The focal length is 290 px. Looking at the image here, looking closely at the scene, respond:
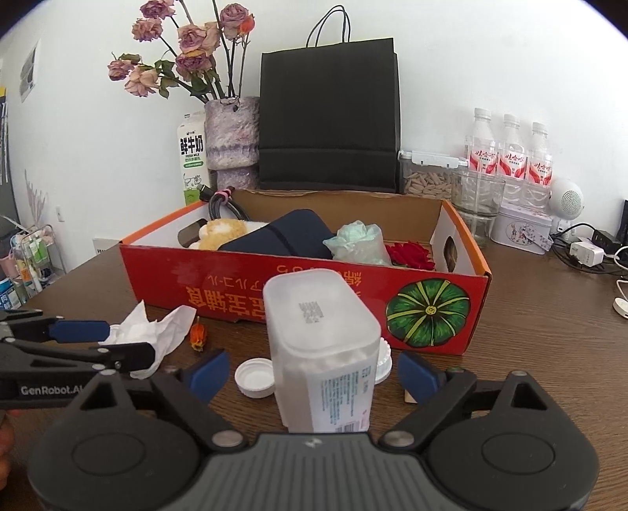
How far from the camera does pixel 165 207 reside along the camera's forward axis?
2.607 feet

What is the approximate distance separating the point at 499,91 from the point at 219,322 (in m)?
0.612

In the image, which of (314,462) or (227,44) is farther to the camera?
(227,44)

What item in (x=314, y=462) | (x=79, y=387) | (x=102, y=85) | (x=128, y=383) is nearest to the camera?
(x=314, y=462)

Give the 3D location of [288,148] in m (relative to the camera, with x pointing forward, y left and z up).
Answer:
(0.488, 0.048, 0.245)

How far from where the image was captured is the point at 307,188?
50.9 centimetres

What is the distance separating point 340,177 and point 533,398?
0.469m

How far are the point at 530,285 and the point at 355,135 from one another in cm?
34.9

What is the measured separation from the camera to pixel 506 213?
0.386 meters

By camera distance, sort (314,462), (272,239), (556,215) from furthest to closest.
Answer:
(556,215)
(272,239)
(314,462)

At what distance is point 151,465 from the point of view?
1.64 inches

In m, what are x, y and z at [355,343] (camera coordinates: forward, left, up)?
(0.107, -0.015, -0.022)

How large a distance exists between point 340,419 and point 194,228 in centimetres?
31.7

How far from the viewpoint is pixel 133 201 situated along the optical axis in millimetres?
835

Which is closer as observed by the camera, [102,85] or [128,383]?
[128,383]

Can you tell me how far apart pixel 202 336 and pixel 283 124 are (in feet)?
1.358

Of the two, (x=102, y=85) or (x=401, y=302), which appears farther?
(x=102, y=85)

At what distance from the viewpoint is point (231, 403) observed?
6.81 inches

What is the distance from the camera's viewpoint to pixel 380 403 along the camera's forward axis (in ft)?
0.565

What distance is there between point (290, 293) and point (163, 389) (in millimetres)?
76

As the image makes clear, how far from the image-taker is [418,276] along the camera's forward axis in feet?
0.593

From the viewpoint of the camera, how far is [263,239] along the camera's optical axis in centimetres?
26.7

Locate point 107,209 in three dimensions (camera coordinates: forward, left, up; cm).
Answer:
(90.8, 81.5, 29.3)
